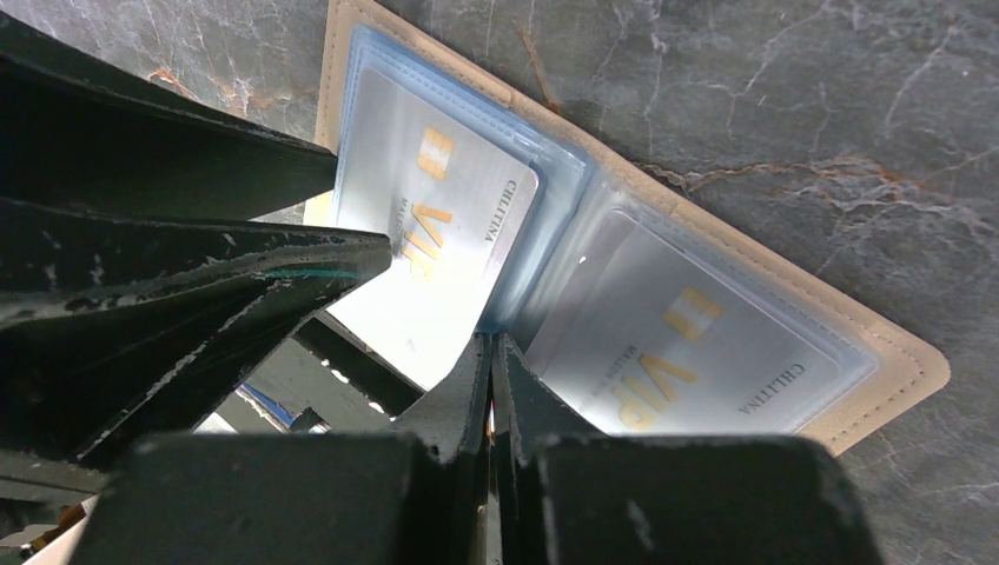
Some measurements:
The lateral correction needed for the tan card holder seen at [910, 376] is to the right.
